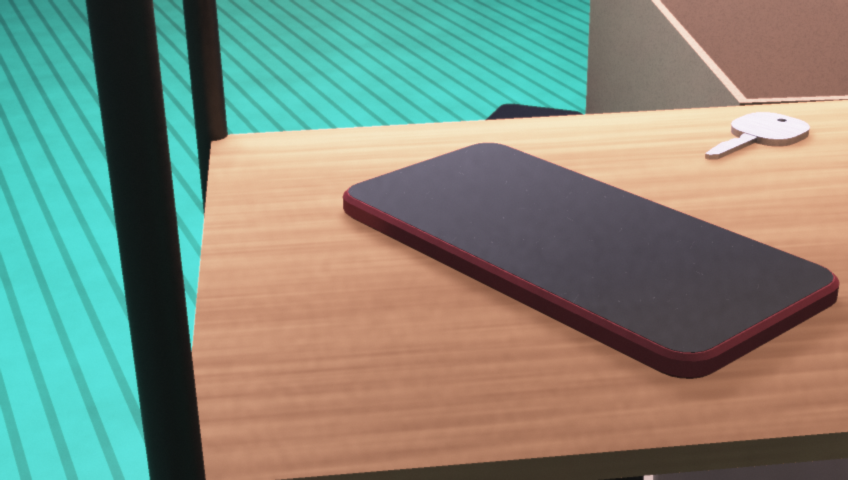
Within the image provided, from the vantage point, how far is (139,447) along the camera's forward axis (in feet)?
2.138

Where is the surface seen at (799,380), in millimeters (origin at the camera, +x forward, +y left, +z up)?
(342, -102, -38)

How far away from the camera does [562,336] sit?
0.366 meters

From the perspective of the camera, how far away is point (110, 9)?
24.6 cm

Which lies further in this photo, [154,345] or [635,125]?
[635,125]

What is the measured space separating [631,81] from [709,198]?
0.414m

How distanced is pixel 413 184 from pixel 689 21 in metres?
0.615

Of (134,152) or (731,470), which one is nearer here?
(134,152)

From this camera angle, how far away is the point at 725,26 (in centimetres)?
100.6

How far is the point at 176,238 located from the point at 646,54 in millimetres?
582

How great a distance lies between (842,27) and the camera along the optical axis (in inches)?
39.86

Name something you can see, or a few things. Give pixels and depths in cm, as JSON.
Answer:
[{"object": "key", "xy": [761, 133], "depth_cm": 50.3}]

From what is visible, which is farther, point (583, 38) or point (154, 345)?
point (583, 38)

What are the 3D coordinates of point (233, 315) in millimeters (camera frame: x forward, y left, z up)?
(380, 58, -23)

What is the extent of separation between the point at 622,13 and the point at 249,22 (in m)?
0.608

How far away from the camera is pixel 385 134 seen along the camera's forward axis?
518mm

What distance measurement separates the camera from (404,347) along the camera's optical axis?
0.361 meters

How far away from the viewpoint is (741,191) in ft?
1.506
